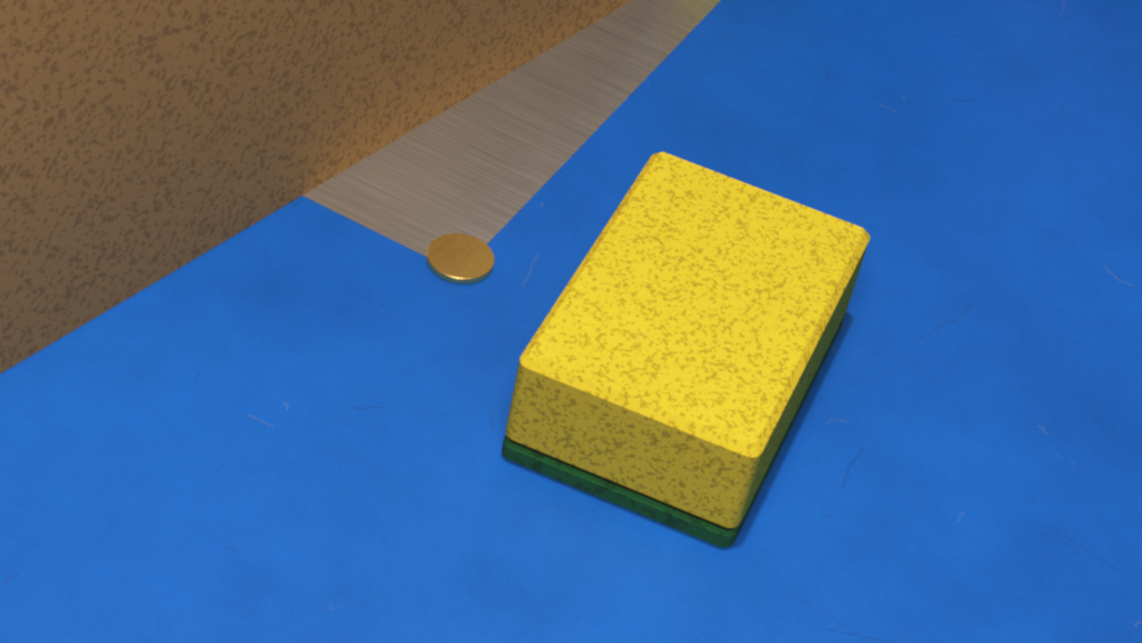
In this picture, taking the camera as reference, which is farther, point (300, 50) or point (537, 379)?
point (300, 50)

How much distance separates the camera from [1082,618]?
57.5cm

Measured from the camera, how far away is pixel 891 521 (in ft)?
1.932

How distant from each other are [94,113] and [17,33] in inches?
1.59

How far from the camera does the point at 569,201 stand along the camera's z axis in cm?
66.0

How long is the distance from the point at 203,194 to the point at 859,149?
0.661 ft

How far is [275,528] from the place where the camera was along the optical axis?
55.5 cm

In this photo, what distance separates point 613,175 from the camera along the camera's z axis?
0.671 metres

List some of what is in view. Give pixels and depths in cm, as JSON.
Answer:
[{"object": "coin", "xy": [460, 258], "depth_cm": 63.2}]

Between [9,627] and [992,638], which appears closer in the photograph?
[9,627]

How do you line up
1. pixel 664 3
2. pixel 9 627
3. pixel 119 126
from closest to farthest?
pixel 9 627, pixel 119 126, pixel 664 3

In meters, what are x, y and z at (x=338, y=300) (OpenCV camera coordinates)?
(-0.060, -0.005, 0.616)

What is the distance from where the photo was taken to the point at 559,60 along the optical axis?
27.81 inches

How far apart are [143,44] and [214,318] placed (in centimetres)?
8.3

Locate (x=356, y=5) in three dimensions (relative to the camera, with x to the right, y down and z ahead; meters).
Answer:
(-0.055, -0.081, 0.613)

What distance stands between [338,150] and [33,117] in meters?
0.126

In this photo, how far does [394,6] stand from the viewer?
628mm

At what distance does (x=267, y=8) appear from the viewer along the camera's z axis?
583mm
